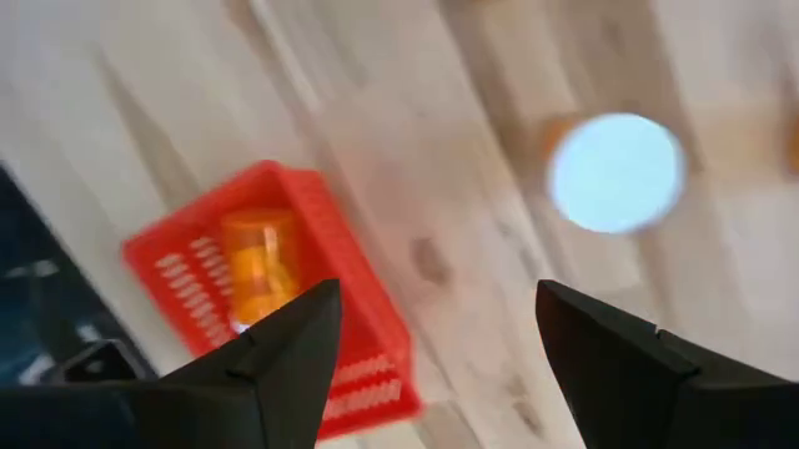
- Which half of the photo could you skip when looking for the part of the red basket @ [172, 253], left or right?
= right
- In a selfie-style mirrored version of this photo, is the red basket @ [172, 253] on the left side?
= no
